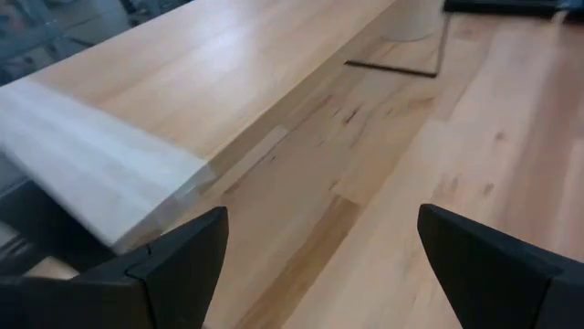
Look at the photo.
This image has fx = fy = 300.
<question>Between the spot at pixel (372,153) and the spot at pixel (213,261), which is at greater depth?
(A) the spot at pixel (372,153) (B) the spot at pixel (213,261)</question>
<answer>A</answer>
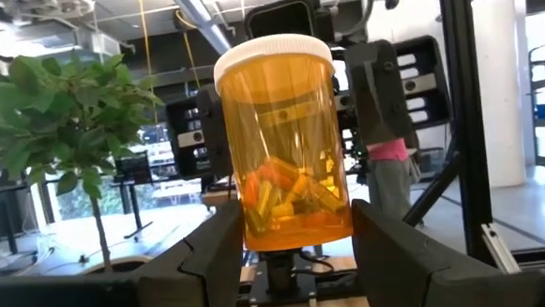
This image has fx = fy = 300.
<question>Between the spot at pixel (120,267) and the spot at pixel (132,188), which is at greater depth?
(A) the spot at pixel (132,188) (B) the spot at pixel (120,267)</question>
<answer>A</answer>
